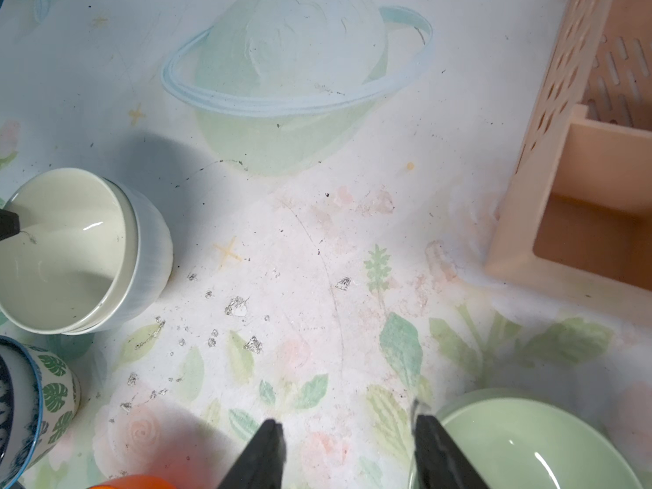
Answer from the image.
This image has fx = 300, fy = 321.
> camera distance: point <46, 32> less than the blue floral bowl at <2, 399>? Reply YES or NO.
NO.
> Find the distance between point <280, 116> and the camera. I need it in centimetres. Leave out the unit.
29.1
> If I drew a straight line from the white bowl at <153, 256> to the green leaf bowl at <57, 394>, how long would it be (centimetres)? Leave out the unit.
14.5
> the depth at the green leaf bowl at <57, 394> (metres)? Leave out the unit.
0.259
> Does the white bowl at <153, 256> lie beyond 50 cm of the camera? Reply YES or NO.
NO.
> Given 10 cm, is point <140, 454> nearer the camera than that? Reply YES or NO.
NO.
